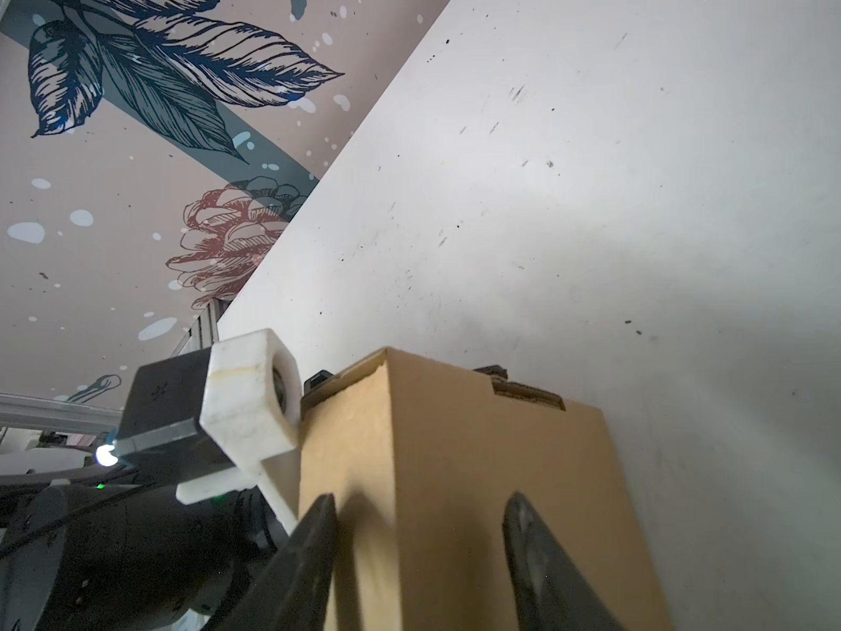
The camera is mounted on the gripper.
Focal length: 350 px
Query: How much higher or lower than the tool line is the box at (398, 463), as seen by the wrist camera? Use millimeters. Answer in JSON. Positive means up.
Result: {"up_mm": 16}
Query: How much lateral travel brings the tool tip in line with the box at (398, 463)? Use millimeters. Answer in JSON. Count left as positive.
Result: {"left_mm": 6}
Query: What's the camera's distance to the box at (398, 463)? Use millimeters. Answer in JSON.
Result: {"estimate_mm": 90}
